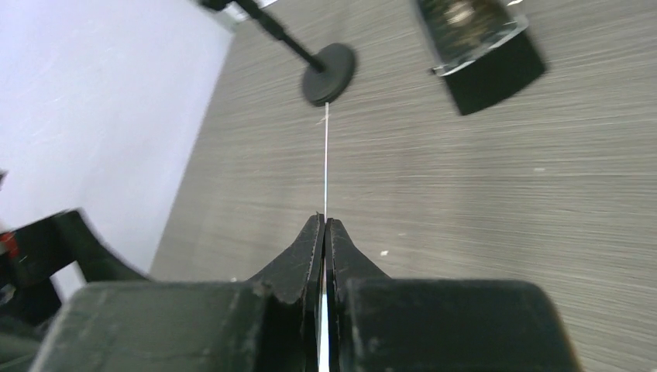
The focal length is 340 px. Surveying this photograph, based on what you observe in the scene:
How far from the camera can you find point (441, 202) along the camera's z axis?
0.348 meters

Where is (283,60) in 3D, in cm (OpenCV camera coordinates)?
(-9.2, -24.6, 65.1)

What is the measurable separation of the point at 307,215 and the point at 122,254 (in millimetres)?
537

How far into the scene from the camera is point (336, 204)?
1.444 ft

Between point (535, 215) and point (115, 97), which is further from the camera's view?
point (115, 97)

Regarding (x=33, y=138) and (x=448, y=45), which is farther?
(x=33, y=138)

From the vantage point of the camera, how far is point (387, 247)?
1.216ft

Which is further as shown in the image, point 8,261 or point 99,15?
point 99,15

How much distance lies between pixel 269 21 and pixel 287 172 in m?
0.216

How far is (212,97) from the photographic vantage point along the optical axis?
32.03 inches

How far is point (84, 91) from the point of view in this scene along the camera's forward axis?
68.4cm

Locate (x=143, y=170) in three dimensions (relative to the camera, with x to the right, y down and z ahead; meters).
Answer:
(-0.434, -0.040, 0.773)

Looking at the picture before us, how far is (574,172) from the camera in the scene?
28.0cm

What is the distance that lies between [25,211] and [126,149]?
8.35 inches

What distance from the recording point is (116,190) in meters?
0.737

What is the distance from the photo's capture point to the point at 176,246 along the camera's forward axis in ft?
2.264

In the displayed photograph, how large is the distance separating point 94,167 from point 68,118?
10.5 centimetres

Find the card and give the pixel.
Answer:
(325, 163)
